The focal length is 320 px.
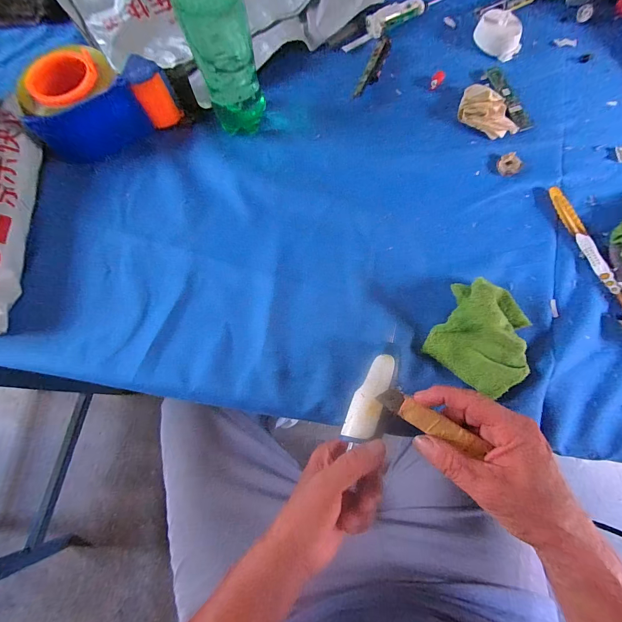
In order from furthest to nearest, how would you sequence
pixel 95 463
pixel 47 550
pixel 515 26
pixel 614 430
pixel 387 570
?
pixel 95 463, pixel 47 550, pixel 515 26, pixel 387 570, pixel 614 430

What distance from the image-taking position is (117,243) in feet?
1.211

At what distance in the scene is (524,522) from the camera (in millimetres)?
215

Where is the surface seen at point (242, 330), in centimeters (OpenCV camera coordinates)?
(-7.1, 2.1, 33.6)

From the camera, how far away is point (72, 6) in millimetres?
436

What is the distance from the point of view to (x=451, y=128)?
38.9cm

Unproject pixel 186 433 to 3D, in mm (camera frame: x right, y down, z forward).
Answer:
(-165, 163, 428)

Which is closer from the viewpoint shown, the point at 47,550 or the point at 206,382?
the point at 206,382

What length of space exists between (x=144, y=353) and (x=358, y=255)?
0.246 metres

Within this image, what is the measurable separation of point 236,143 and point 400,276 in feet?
0.835

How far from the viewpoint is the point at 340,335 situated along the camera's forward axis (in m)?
0.330

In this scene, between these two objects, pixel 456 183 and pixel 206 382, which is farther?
pixel 456 183

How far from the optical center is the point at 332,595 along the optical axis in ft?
1.076

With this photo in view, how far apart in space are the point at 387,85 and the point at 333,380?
1.224 feet

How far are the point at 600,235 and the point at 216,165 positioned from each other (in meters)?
0.439

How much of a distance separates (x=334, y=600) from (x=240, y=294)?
1.078ft

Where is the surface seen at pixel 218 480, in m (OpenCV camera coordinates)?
(-0.116, 0.214, 0.404)

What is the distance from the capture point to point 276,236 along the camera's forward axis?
360mm

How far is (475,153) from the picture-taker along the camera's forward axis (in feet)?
1.233

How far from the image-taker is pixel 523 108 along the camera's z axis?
385mm

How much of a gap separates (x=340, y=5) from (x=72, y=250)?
45.8cm

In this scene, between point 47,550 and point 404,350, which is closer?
point 404,350

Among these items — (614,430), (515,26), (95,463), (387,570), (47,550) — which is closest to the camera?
(614,430)
